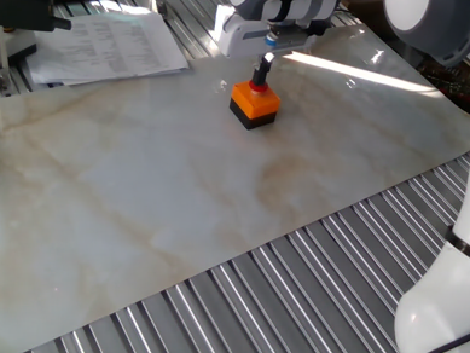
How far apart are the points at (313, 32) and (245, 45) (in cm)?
14.8
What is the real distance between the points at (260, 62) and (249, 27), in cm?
10.5
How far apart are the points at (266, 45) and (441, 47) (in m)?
0.570
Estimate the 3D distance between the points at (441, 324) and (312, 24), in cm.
68.6
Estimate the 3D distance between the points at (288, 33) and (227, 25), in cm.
12.8
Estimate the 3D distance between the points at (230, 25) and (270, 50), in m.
0.105
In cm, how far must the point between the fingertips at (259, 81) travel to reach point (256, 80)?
1.6
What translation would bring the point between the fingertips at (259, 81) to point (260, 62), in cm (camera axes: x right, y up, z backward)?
0.6, 3.1, 5.2
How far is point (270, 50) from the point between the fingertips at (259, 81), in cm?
9.4
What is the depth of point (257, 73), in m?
1.084
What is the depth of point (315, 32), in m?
1.062
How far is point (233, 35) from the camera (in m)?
0.960
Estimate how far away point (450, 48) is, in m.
0.489
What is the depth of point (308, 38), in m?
1.070
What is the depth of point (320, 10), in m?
0.859
